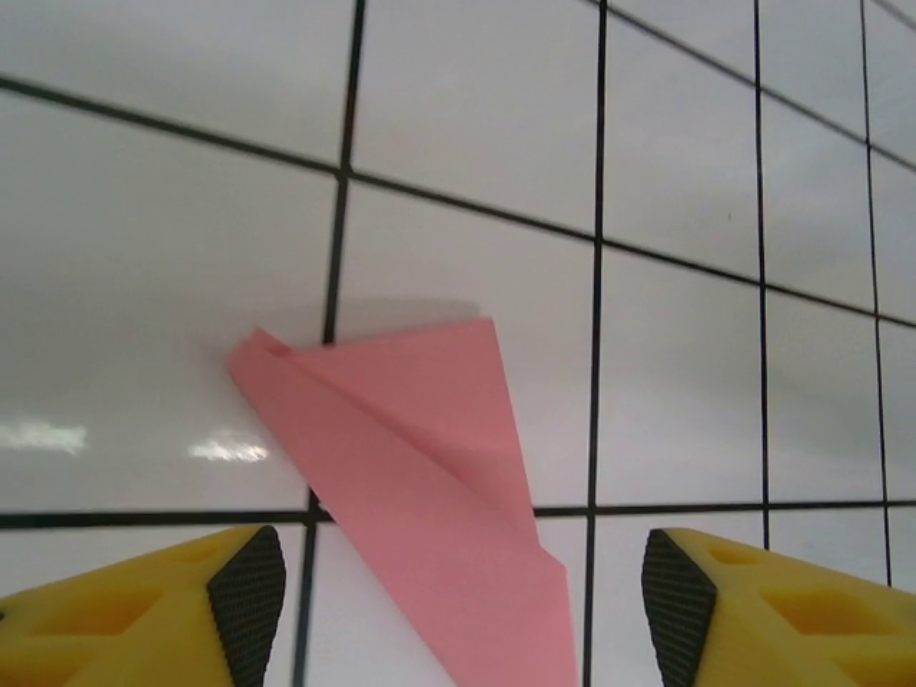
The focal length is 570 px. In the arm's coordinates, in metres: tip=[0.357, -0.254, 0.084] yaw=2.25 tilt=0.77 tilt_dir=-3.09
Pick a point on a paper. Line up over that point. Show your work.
Paper: at (395, 425)
Going straight down, the gripper lands at: (329, 501)
Gap right in the picture: about 0.019 m
Gap up in the picture: about 0.021 m
Picture right, in the arm's axes = (cos(yaw), sin(yaw)) = (cos(2.25), sin(2.25)) = (-0.628, 0.778)
Picture up, in the arm's axes = (-sin(yaw), cos(yaw)) = (-0.778, -0.628)
Move = gap right * picture right + gap up * picture up = 0.019 * (-0.628, 0.778) + 0.021 * (-0.778, -0.628) = (-0.028, 0.002) m
Goal = tip + move = (0.357, -0.254) + (-0.028, 0.002) = (0.329, -0.252) m
Distance to move = sqrt((-0.028)^2 + 0.002^2) = 0.028 m
Already lined up (within 0.02 m)? 0.028 >= 0.02, so no
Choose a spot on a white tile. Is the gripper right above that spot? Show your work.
White tile: at (150, 244)
Going straight down, the gripper lands at: (329, 501)
Gap right in the picture: about -0.048 m
Gap up in the picture: about 0.066 m
Picture right, in the arm's axes = (cos(yaw), sin(yaw)) = (cos(2.25), sin(2.25)) = (-0.628, 0.778)
Picture up, in the arm's axes = (-sin(yaw), cos(yaw)) = (-0.778, -0.628)
Move = gap right * picture right + gap up * picture up = -0.048 * (-0.628, 0.778) + 0.066 * (-0.778, -0.628) = (-0.021, -0.079) m
Goal = tip + move = (0.357, -0.254) + (-0.021, -0.079) = (0.336, -0.333) m
Distance to move = sqrt((-0.021)^2 + (-0.079)^2) = 0.082 m
Lined up (within 0.02 m)? 0.082 >= 0.02, so no
